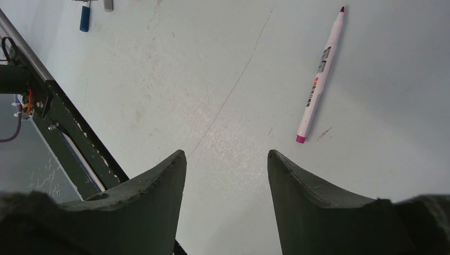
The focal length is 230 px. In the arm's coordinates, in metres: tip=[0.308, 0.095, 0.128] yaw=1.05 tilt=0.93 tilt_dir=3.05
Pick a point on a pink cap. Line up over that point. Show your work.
Pink cap: at (300, 139)
Going straight down, the gripper lands at: (280, 136)
Error right in the image ≈ 0.023 m
Error up in the image ≈ 0.000 m
Image right, in the arm's axes = (cos(yaw), sin(yaw)) = (cos(1.05), sin(1.05)) = (0.498, 0.867)
Image up, in the arm's axes = (-sin(yaw), cos(yaw)) = (-0.867, 0.498)
Move = error right * image right + error up * image up = 0.023 * (0.498, 0.867) + 0.000 * (-0.867, 0.498) = (0.011, 0.020) m
New position = tip + move = (0.308, 0.095) + (0.011, 0.020) = (0.319, 0.115) m
Distance to move = sqrt(0.011^2 + 0.020^2) = 0.023 m
Lined up to begin with (within 0.02 m)? 0.023 >= 0.02, so no
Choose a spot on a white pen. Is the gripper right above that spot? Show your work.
White pen: at (331, 44)
Going straight down, the gripper lands at: (280, 136)
Error right in the image ≈ 0.051 m
Error up in the image ≈ 0.089 m
Image right, in the arm's axes = (cos(yaw), sin(yaw)) = (cos(1.05), sin(1.05)) = (0.498, 0.867)
Image up, in the arm's axes = (-sin(yaw), cos(yaw)) = (-0.867, 0.498)
Move = error right * image right + error up * image up = 0.051 * (0.498, 0.867) + 0.089 * (-0.867, 0.498) = (-0.052, 0.089) m
New position = tip + move = (0.308, 0.095) + (-0.052, 0.089) = (0.256, 0.184) m
Distance to move = sqrt((-0.052)^2 + 0.089^2) = 0.103 m
Lined up (within 0.02 m)? 0.103 >= 0.02, so no
